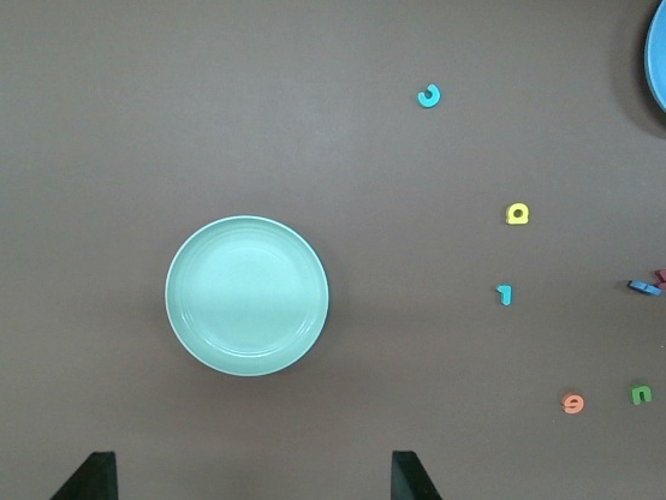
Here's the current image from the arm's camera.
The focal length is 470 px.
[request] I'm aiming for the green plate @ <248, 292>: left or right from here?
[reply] left
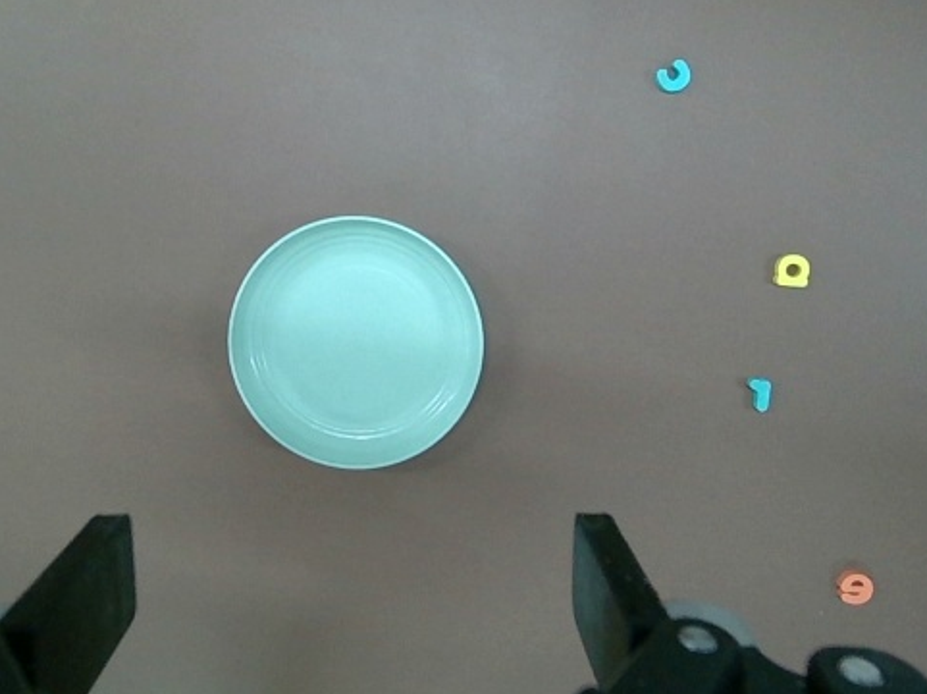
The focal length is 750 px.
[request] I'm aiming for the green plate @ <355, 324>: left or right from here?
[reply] left
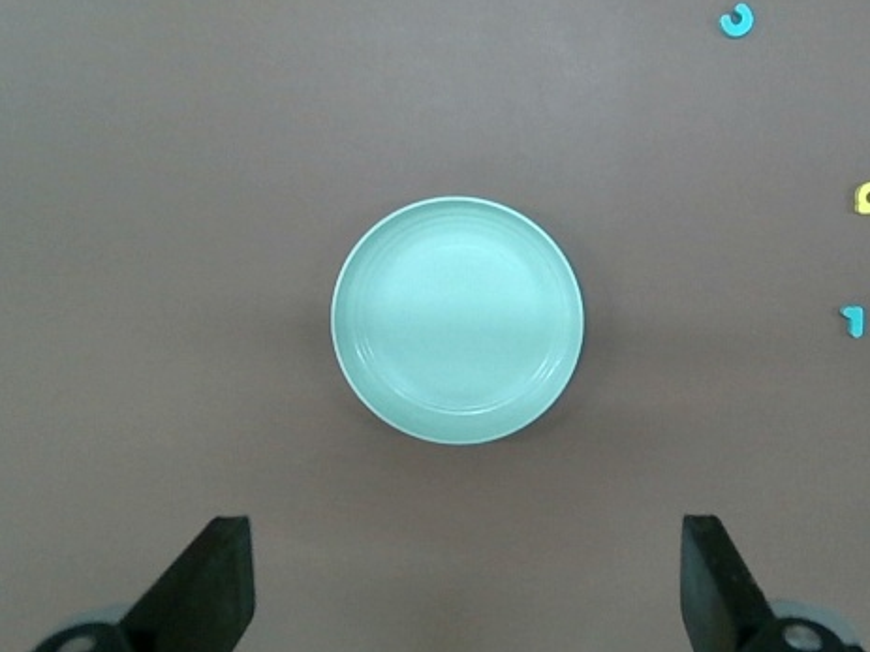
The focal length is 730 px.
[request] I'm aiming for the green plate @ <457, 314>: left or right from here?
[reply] left
